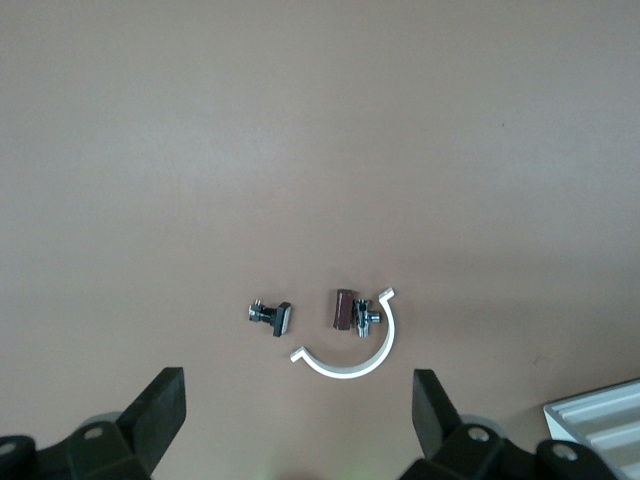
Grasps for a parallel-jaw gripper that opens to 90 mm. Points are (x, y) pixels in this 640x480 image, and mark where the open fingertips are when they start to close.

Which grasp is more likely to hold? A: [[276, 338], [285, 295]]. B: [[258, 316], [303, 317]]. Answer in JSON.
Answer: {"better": "A", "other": "finger_hits_object"}

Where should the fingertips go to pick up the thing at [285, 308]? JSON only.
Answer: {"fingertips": [[246, 309], [294, 317]]}

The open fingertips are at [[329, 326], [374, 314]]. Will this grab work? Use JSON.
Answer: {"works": false, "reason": "finger_hits_object"}

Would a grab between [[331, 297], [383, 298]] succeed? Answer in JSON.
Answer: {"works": false, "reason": "blocked"}

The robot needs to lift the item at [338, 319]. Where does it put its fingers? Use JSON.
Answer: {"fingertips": [[331, 294], [371, 331]]}

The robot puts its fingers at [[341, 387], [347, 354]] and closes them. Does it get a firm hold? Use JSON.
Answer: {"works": true}

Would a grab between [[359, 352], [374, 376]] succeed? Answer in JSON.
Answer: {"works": true}

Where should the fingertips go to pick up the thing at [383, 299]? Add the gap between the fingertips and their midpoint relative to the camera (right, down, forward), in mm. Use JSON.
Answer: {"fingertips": [[366, 351], [377, 369]], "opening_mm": 36, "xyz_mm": [81, 194, 644]}

